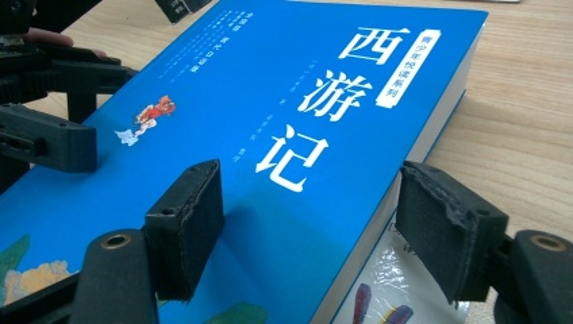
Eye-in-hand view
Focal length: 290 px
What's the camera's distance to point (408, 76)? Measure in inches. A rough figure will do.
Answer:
4 in.
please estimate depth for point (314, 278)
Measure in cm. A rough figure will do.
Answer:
8 cm.
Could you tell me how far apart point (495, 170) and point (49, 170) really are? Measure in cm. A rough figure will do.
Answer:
21 cm.
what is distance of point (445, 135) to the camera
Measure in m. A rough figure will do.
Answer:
0.14 m.
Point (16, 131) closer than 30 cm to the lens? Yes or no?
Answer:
Yes.
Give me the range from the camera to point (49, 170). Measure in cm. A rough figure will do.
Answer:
14 cm.
